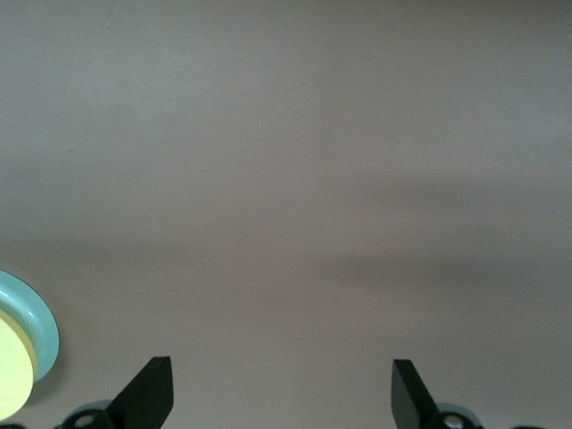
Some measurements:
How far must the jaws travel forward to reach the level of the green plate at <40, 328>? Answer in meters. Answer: 0.291
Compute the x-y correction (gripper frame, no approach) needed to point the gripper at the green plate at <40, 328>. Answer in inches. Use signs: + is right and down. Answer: (-12.8, 3.7)
